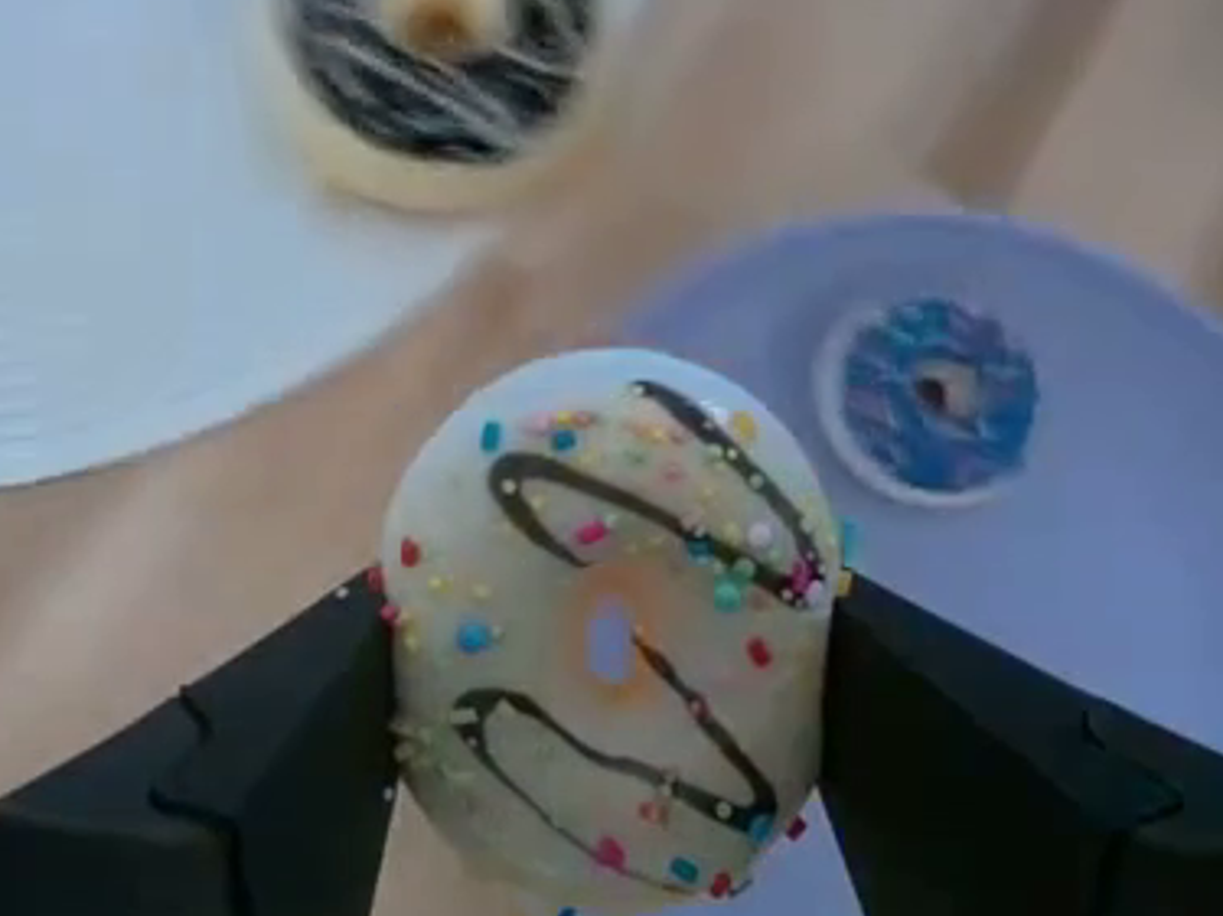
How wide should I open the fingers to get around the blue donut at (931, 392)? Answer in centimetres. 5 cm.
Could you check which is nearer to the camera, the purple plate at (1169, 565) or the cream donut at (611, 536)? The cream donut.
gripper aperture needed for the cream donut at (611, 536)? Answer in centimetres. 4 cm.
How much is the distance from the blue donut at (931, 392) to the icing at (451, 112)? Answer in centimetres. 12 cm.
